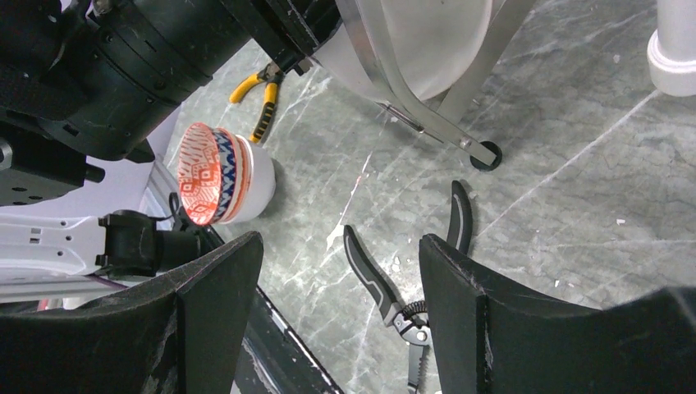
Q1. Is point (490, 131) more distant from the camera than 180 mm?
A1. yes

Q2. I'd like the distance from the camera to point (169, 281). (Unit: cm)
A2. About 9.0 cm.

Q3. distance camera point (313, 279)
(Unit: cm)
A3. I'd say 39.1 cm.

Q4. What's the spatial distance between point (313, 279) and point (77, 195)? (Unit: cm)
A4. My estimate is 57.9 cm.

